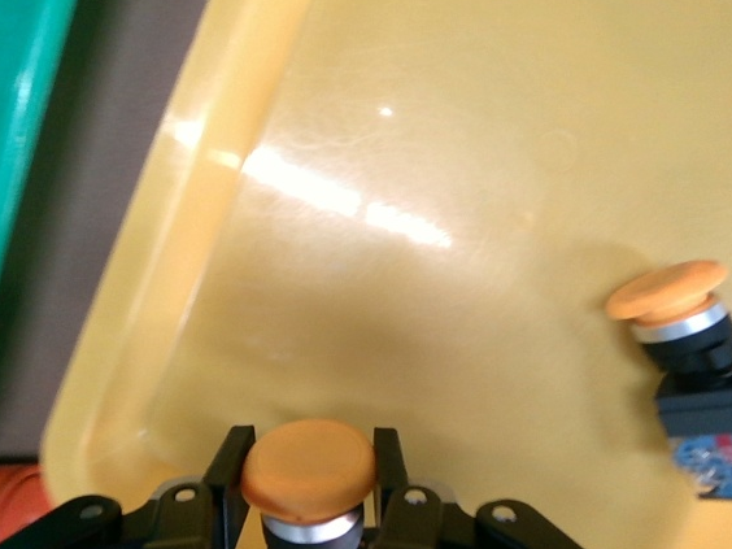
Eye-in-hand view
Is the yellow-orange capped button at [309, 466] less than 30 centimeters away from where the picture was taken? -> yep
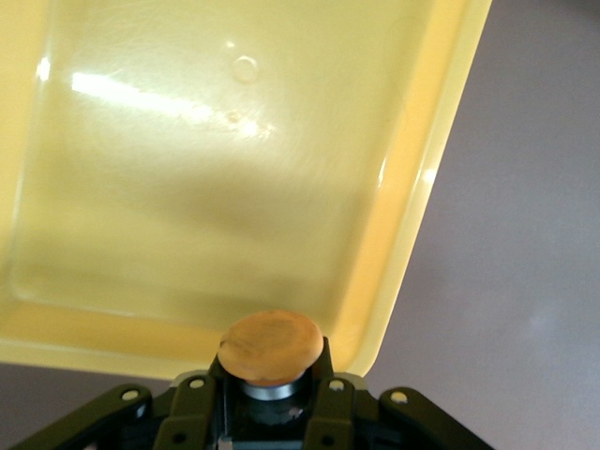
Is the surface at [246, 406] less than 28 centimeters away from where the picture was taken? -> yep
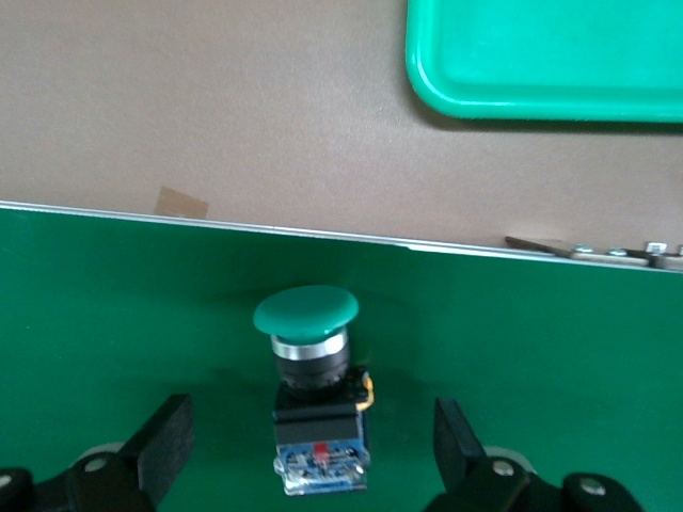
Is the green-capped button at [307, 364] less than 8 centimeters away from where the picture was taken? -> nope
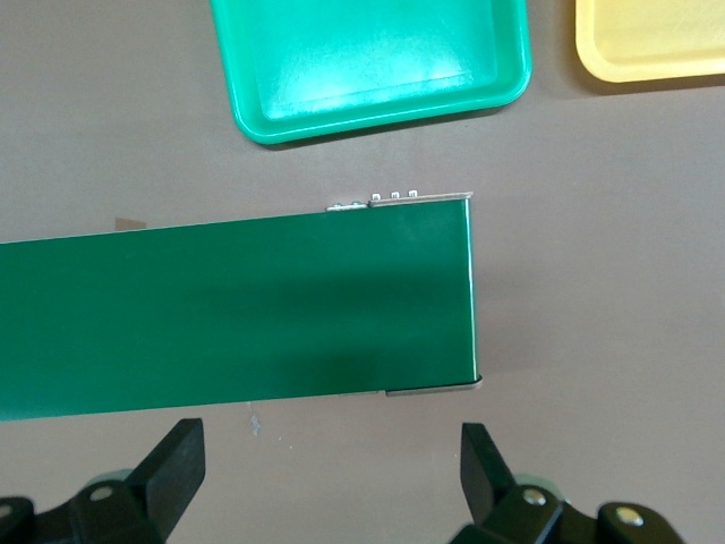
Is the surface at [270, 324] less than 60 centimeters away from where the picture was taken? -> yep
